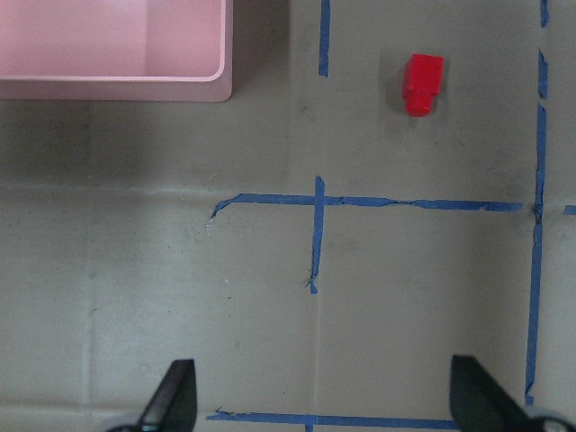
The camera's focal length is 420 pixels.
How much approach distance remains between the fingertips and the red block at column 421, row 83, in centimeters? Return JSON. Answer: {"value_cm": 28.1}
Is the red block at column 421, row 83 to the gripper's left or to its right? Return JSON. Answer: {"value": "right"}
